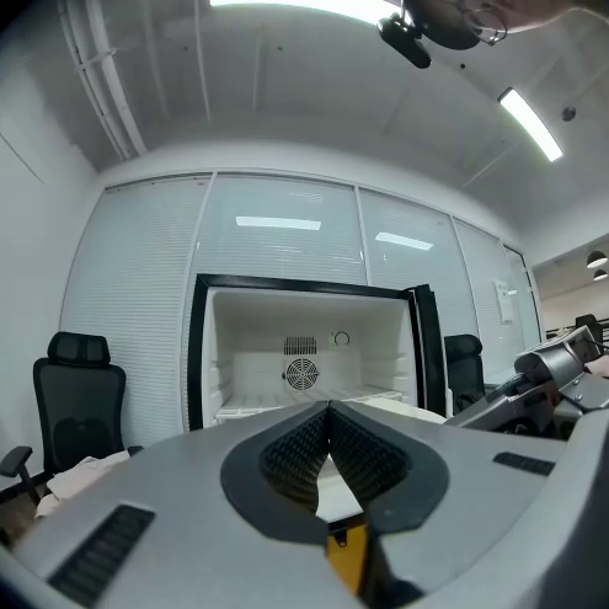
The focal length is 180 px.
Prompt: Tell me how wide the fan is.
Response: 8.1 centimeters

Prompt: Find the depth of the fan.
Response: 44.1 centimeters

